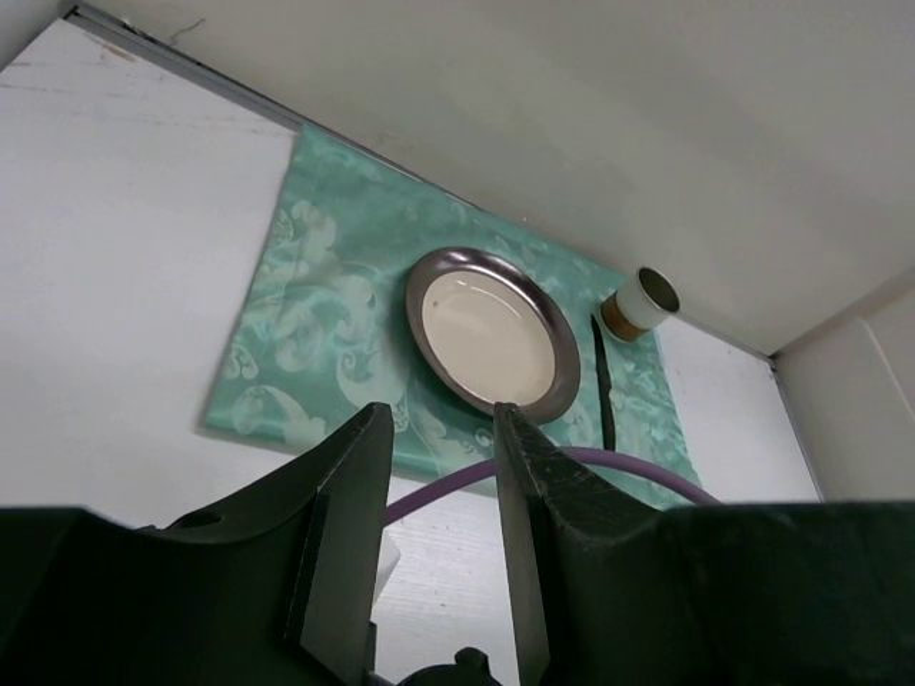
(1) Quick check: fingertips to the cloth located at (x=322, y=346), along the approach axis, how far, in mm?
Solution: 238
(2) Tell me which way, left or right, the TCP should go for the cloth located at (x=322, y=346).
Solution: left
